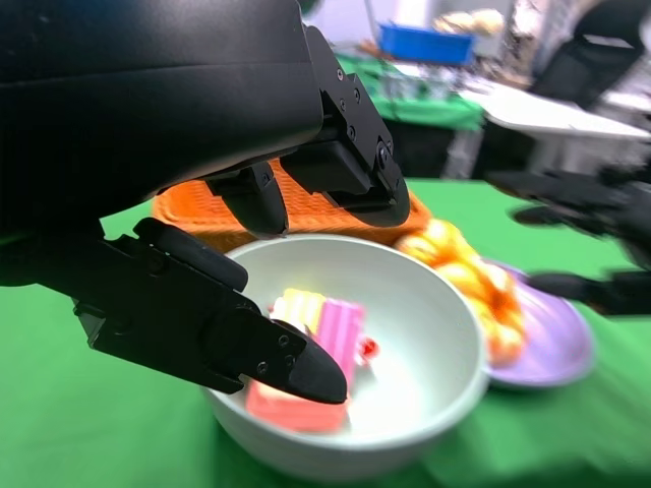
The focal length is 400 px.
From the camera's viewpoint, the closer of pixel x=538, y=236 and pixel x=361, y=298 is pixel x=361, y=298.
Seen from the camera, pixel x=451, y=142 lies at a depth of 111.0 cm.
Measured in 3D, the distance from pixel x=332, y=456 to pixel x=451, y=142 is 104.9 cm.
